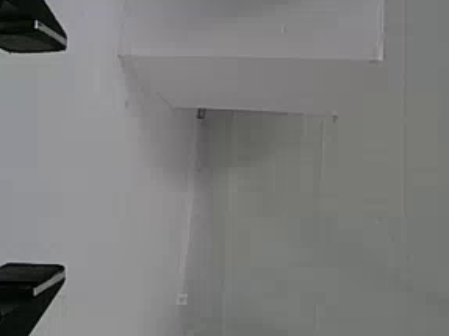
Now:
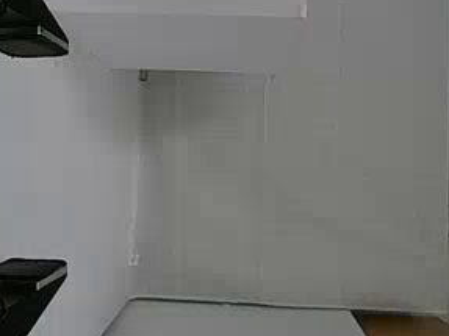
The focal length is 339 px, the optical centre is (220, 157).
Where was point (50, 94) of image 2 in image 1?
[118, 133]
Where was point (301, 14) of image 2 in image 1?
[376, 57]
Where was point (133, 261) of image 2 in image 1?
[182, 301]
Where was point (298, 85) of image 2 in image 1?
[358, 125]
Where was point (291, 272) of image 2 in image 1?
[349, 328]
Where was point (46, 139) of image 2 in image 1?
[111, 177]
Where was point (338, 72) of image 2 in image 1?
[403, 113]
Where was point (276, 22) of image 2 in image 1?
[347, 65]
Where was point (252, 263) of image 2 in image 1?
[306, 313]
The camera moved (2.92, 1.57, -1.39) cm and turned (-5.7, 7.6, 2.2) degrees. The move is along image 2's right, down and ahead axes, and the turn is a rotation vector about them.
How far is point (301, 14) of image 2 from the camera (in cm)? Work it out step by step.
Match in image 1: (376, 57)
Lens distortion: small
With the camera's turn undone = (376, 57) rotated by (5.7, -7.6, -2.2) degrees = (324, 20)
Parallax in x = 324 - 301 = 23 px
Pixels from centre = 324 - 220 = 104 px
Depth = (focal length * move right - pixels from centre * move ahead) / parallax = (339 * 2.92 - 104 * (-1.39)) / 23 = (989.88 - (-144.56)) / 23 = 1134.44 / 23 = 49.3 cm
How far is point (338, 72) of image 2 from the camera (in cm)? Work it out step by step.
Match in image 1: (403, 113)
Lens distortion: small
With the camera's turn undone = (403, 113) rotated by (5.7, -7.6, -2.2) degrees = (349, 76)
Parallax in x = 349 - 338 = 11 px
Pixels from centre = 349 - 220 = 129 px
Depth = (focal length * move right - pixels from centre * move ahead) / parallax = (339 * 2.92 - 129 * (-1.39)) / 11 = (989.88 - (-179.31)) / 11 = 1169.19 / 11 = 106.3 cm
